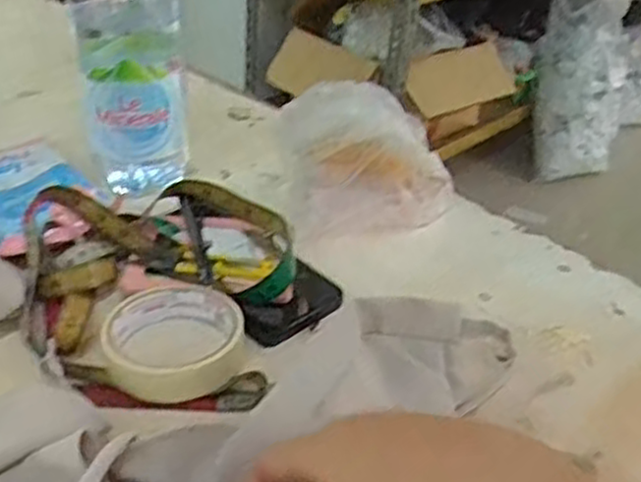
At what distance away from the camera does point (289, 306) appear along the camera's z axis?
53.5 centimetres

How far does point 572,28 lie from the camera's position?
233.5cm

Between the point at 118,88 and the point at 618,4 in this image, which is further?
the point at 618,4

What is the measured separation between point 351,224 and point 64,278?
0.712 ft

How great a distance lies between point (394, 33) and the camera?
1706 millimetres

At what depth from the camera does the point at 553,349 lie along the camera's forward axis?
0.520 metres

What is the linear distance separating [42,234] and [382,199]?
0.833 ft

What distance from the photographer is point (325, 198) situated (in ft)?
1.973

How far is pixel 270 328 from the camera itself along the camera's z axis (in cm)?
51.6

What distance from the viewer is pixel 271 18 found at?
1.937m

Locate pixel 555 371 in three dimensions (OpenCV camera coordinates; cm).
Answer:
(15.4, 8.5, 50.2)

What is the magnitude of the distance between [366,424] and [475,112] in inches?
79.05

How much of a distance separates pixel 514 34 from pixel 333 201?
198.0 centimetres

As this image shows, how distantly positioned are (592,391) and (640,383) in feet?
0.118

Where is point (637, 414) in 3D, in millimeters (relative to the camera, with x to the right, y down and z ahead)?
(196, 107, 475)

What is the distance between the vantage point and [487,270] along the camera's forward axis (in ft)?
1.931

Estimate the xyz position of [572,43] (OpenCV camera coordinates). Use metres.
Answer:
(0.761, -0.595, 2.338)

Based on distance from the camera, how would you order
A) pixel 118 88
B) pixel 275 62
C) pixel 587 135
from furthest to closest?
pixel 587 135
pixel 275 62
pixel 118 88

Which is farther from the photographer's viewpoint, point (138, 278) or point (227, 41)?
point (227, 41)

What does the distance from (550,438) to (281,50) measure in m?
1.634

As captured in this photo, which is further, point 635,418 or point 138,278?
point 138,278

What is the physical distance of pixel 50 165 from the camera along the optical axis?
0.640 metres

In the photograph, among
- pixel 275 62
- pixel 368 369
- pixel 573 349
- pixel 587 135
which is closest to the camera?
pixel 368 369
